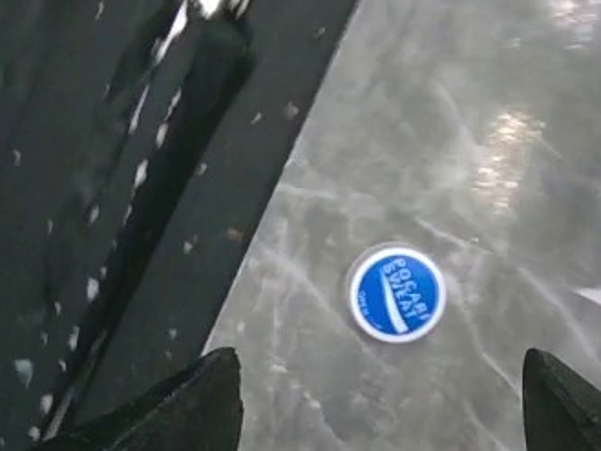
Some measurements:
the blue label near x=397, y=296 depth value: 0.230 m
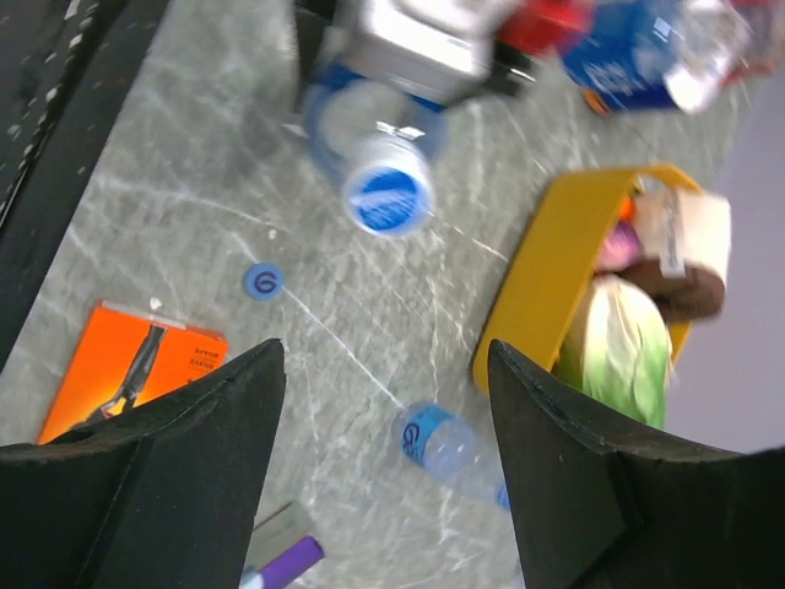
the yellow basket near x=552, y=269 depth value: 0.487 m
